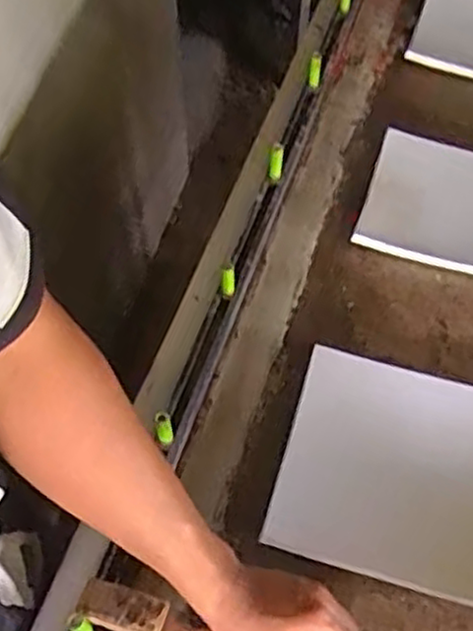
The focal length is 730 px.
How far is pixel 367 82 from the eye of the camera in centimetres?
101.9

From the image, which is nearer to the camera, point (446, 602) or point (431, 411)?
point (446, 602)

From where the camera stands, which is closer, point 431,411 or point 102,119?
point 431,411

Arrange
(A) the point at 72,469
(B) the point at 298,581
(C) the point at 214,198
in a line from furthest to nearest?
(C) the point at 214,198
(B) the point at 298,581
(A) the point at 72,469

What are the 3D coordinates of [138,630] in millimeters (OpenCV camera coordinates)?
(-76, 245, 548)

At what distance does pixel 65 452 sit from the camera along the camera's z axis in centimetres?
47.6

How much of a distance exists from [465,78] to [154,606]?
0.826 m

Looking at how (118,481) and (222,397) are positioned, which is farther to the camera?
(222,397)

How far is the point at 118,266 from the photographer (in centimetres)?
186.4

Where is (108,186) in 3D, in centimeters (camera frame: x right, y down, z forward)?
(-30.7, -30.6, 182.4)

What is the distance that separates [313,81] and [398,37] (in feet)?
0.640

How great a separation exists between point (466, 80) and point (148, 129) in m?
0.935

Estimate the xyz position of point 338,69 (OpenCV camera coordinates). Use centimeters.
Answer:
(14.0, -33.0, 101.9)

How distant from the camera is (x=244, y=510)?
66.9 cm

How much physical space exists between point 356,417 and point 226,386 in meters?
0.137

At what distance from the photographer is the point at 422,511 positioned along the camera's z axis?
0.663 metres

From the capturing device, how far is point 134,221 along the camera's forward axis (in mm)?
1853

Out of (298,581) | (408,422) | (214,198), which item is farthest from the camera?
(214,198)

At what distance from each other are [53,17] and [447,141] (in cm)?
82.5

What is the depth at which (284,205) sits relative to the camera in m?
0.886

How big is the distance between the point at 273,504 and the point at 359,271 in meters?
0.299

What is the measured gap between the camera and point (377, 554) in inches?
24.88

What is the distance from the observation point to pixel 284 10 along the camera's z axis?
1.943 metres
